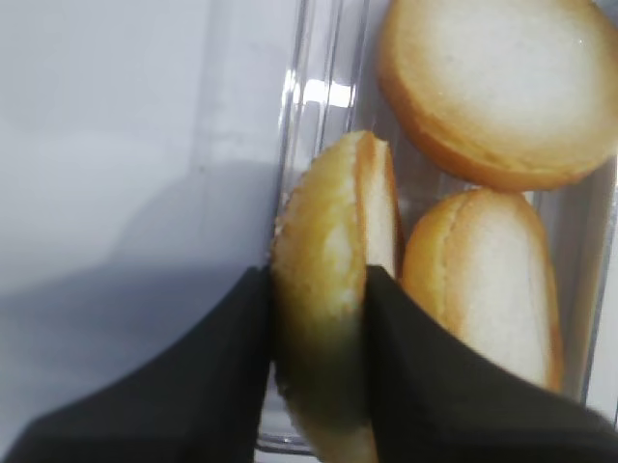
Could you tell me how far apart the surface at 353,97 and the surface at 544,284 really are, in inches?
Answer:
Close to 4.1 inches.
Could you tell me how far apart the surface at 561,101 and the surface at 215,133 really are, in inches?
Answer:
Close to 5.1 inches.
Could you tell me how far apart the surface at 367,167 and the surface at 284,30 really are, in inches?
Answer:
Close to 3.8 inches.
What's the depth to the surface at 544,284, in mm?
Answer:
Somewhere near 173 millimetres.
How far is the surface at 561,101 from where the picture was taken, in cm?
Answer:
It's 16.7 centimetres away.
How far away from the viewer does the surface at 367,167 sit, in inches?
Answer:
It's 5.1 inches away.
